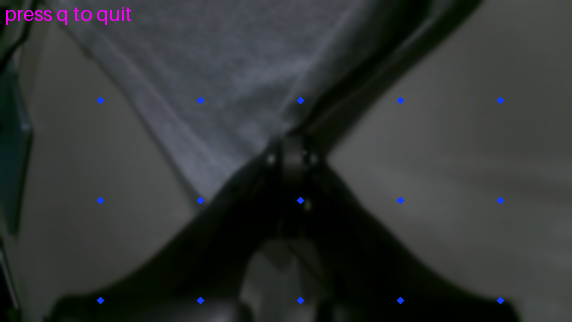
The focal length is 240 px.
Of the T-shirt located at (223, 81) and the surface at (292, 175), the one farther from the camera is the T-shirt located at (223, 81).
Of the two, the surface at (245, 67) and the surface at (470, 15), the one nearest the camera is the surface at (470, 15).
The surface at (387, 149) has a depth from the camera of 119 millimetres.
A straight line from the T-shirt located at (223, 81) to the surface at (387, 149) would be 106 millimetres long.
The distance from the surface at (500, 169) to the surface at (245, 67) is 137 millimetres.
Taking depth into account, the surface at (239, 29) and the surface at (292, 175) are 105 millimetres apart.
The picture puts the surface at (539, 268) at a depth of 92 millimetres.
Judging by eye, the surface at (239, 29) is 146 millimetres from the camera.
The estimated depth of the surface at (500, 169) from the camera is 99 millimetres.
